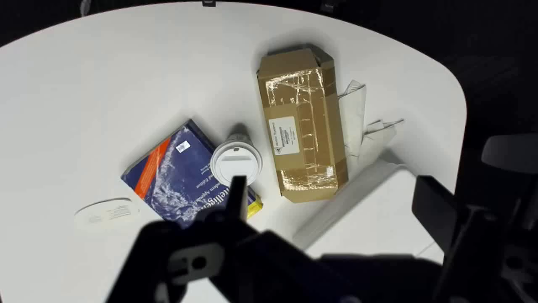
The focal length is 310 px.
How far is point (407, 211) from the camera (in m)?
0.584
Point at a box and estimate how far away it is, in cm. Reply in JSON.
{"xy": [296, 73], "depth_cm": 55.9}
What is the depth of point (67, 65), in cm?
59.9
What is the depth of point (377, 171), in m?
0.627
